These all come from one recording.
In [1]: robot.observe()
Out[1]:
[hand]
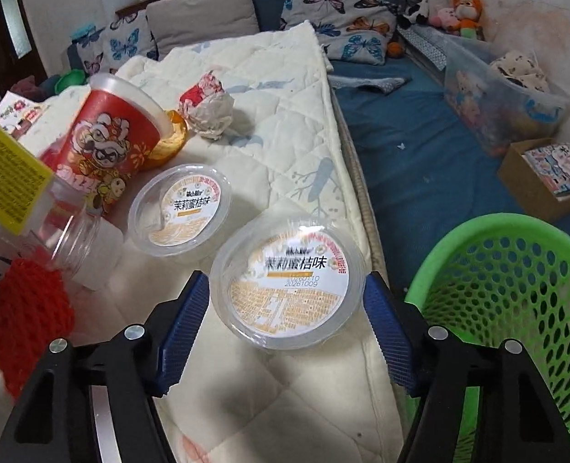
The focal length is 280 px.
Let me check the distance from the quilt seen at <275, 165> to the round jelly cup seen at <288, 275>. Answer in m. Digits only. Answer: 0.120
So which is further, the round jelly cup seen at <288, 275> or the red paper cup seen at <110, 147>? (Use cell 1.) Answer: red paper cup
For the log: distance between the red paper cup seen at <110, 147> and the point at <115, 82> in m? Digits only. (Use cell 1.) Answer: 0.049
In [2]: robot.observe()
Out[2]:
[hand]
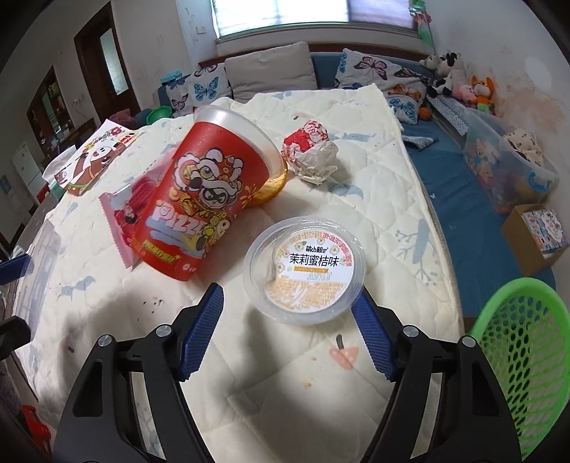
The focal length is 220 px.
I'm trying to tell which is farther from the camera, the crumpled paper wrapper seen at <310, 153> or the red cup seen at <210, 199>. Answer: crumpled paper wrapper
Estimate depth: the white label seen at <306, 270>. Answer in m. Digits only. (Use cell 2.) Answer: 0.127
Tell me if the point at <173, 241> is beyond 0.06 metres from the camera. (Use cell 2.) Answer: yes
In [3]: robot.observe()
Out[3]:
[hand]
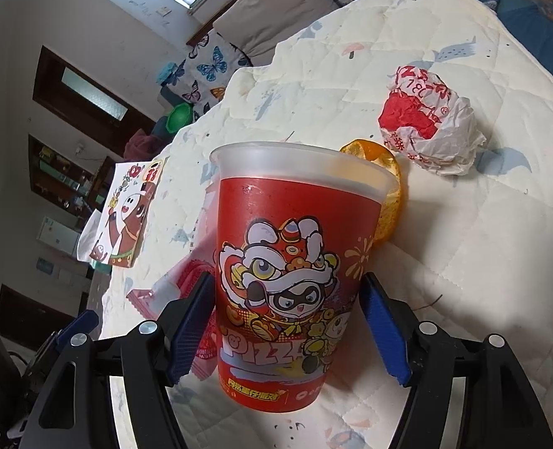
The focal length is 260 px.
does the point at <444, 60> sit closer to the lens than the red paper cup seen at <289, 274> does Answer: no
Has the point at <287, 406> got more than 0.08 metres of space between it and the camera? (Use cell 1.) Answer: yes
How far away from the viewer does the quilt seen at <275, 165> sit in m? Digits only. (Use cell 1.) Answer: 0.221
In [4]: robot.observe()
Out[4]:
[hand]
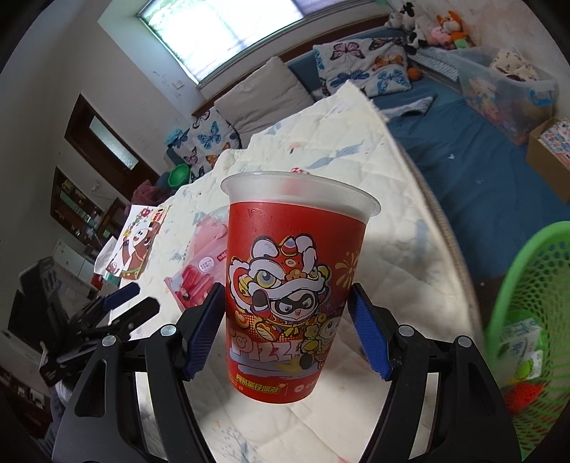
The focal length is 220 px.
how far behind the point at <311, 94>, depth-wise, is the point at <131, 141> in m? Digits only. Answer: 0.465
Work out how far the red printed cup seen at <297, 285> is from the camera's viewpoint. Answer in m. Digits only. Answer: 0.089
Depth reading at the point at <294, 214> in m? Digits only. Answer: 0.087
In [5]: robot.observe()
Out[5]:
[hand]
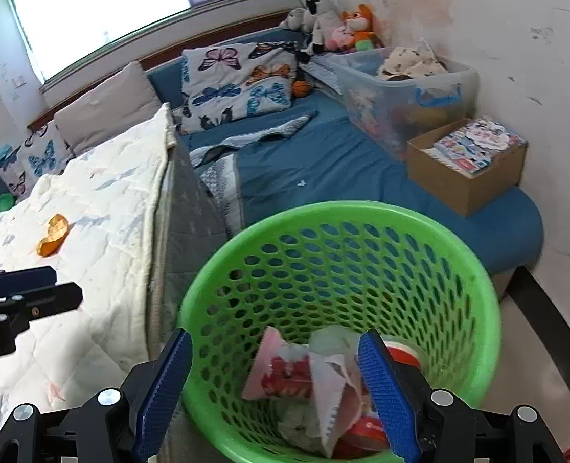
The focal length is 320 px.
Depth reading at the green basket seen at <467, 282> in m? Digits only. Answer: 0.233
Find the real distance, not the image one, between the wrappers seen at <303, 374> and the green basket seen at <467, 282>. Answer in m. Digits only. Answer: 0.181
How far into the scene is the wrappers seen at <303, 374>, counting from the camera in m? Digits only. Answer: 0.295
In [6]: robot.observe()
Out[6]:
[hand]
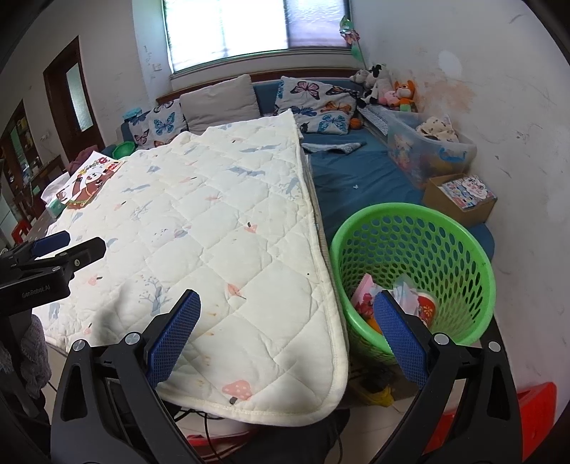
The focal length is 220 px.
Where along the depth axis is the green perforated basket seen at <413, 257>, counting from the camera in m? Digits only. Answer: 0.392
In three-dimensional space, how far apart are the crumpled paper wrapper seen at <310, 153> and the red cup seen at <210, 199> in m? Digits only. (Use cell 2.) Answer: 0.096
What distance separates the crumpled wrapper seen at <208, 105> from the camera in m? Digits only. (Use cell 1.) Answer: 0.214
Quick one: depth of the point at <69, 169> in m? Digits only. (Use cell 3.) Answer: 2.854
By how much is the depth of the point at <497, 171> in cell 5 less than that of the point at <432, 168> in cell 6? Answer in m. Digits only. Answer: 0.127
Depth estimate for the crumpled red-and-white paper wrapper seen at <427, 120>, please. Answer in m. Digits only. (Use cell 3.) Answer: 0.097
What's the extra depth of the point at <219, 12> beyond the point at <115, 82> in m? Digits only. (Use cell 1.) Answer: 0.918
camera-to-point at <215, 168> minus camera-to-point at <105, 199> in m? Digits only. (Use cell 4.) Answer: -1.824
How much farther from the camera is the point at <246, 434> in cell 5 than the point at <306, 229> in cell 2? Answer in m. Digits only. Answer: 0.070
